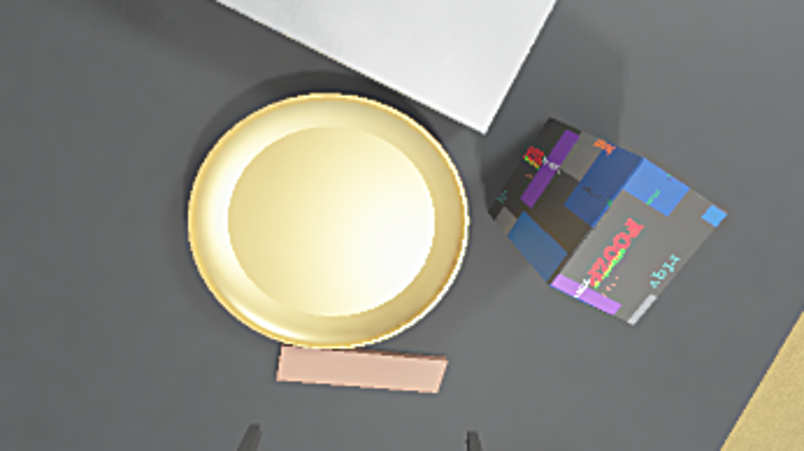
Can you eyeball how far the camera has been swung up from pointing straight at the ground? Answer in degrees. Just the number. 24
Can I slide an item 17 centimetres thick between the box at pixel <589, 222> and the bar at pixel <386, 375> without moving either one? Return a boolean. False
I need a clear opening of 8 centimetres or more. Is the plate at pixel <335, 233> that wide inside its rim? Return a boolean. True
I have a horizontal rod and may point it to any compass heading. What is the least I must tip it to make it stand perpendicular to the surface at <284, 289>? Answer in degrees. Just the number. 90
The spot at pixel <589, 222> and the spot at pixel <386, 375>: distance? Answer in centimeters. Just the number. 18
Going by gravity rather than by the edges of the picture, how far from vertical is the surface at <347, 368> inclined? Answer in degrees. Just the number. 90
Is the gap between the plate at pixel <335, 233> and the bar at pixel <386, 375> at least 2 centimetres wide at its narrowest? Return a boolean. False
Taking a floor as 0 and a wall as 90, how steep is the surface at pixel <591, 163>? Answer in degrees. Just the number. 90
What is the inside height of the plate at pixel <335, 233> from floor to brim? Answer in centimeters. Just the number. 1
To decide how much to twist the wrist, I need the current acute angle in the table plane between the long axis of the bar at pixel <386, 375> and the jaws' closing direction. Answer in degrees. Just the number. 11
